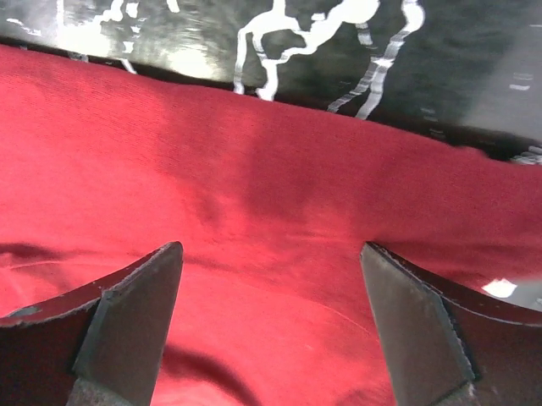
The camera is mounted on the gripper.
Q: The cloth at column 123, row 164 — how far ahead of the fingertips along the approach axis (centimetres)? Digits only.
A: 3.4
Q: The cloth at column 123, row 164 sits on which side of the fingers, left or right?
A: left
